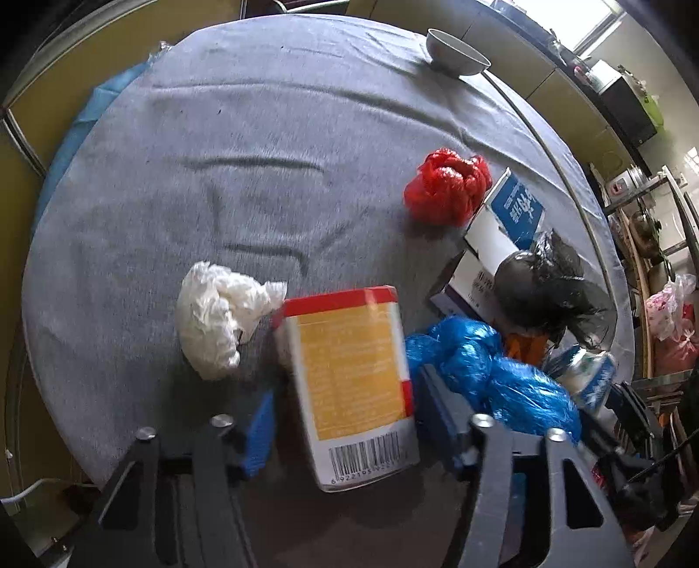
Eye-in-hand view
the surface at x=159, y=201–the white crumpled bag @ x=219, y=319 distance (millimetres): 112
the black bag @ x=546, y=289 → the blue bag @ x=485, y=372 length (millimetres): 64
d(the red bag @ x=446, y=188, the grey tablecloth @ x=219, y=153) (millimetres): 160
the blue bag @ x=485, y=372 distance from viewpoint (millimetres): 104
